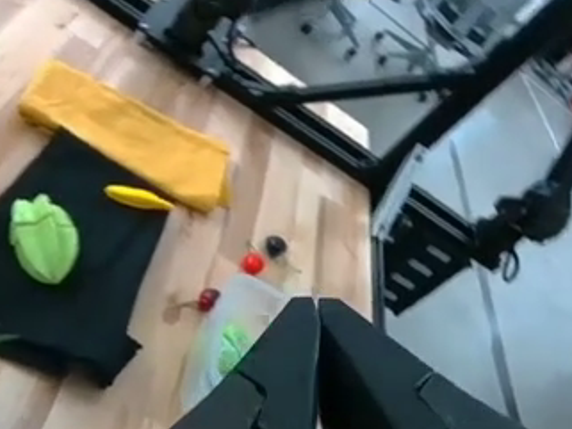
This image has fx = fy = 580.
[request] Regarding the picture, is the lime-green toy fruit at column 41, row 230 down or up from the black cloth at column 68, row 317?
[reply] up
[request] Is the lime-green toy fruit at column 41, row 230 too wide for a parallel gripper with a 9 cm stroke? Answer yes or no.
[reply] no
